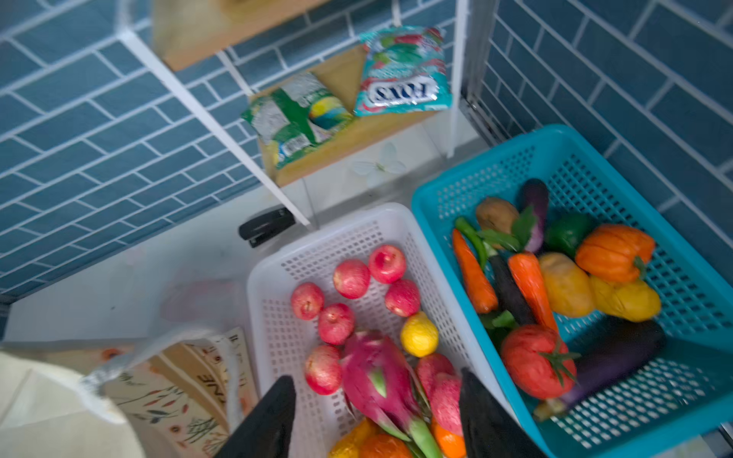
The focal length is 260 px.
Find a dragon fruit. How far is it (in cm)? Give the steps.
Location: (380, 380)
Endpoints: (362, 413), (419, 384)
Span in pixels = sqrt((419 - 362)^2 + (413 - 384)^2) = 64 px
Physical span ≈ 8.1 cm
Distance from the camera = focal length * physical span / span in pixels = 260 * 8.1 / 64 = 32.9 cm
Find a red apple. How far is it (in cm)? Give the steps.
Location: (388, 261)
Endpoints: (370, 272), (404, 255)
Span in pixels = sqrt((404 - 370)^2 + (272 - 255)^2) = 38 px
Physical span ≈ 5.9 cm
Distance from the camera = focal length * physical span / span in pixels = 260 * 5.9 / 38 = 40.4 cm
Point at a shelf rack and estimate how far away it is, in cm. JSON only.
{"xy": [197, 27], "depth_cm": 22.5}
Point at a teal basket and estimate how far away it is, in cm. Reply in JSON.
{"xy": [673, 401], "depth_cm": 26.9}
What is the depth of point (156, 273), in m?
0.558
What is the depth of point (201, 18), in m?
0.229
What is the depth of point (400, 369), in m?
0.332
